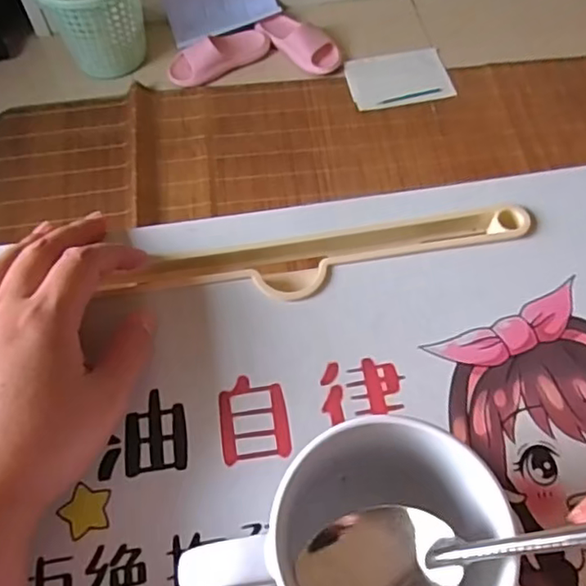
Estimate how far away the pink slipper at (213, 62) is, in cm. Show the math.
Edge pixels: (169, 79), (266, 35)
Real size across the line of sight ≈ 28.7 cm
Size in pixels = √((266 − 169)² + (79 − 35)²) = 107 px
Focal length ≈ 590 px
Distance from the camera = focal length × real size / size in pixels = 590 × 28.7 / 107 = 158.3 cm
